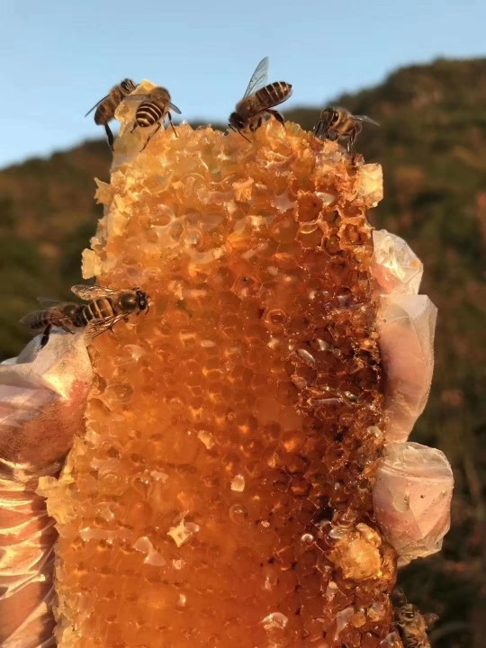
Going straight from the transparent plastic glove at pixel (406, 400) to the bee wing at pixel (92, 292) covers 5.9 centimetres.
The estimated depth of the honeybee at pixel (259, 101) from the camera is 15.3 centimetres.
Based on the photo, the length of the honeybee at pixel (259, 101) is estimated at 1.4 centimetres.
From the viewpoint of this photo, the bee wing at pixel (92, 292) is 14.6 centimetres away.
